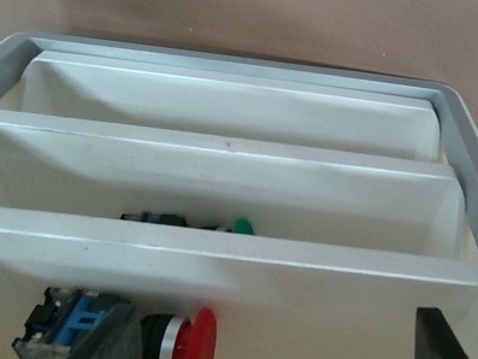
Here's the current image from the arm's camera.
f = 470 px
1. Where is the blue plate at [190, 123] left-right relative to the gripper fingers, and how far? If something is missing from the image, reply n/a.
n/a
2. Point to any drawer. If something is missing from the image, reply n/a.
[219, 260]
